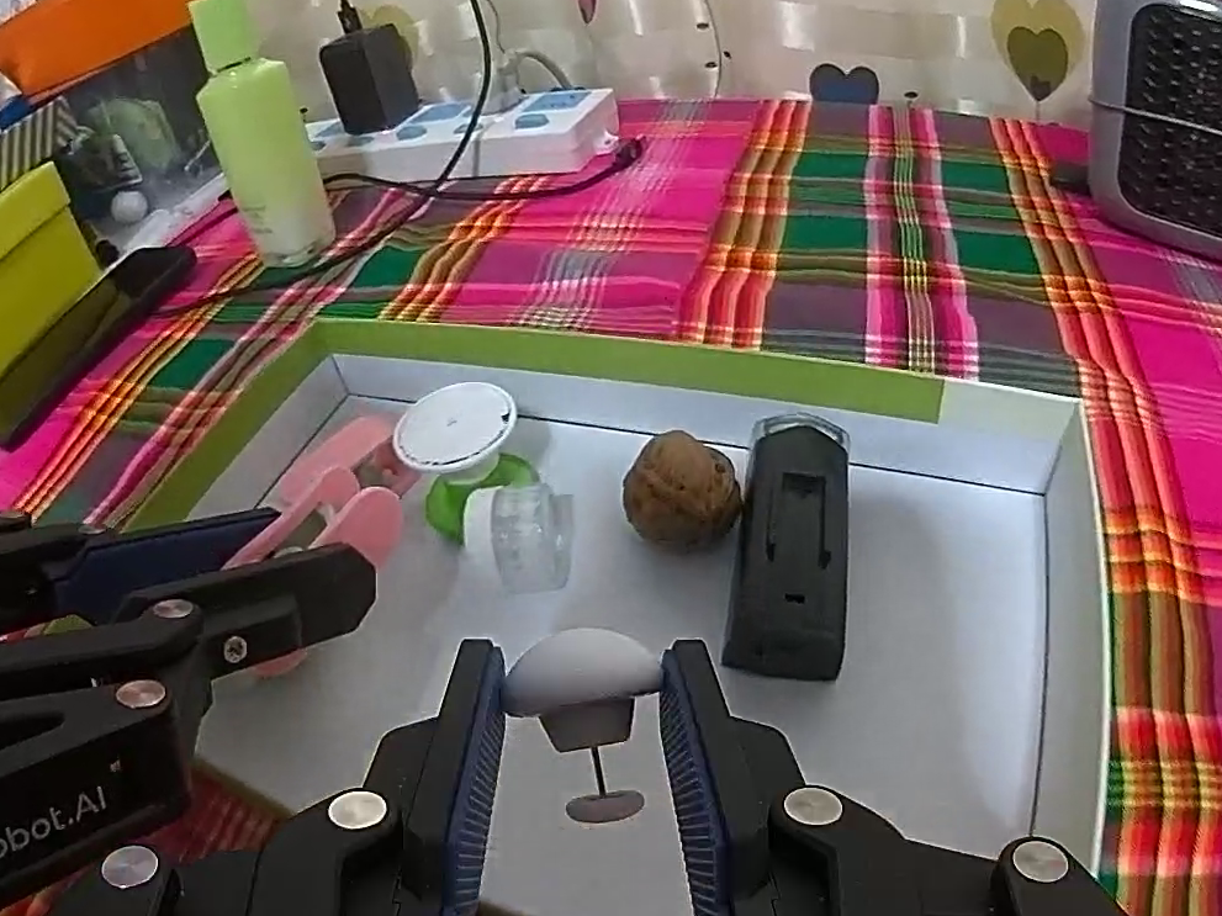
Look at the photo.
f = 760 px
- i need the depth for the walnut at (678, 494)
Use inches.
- Approx. 7.0 inches
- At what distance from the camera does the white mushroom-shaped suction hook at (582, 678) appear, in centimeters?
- Approx. 11.0 centimeters
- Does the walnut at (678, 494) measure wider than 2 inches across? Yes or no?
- No
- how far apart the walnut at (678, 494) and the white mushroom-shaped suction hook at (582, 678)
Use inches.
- Approx. 3.0 inches
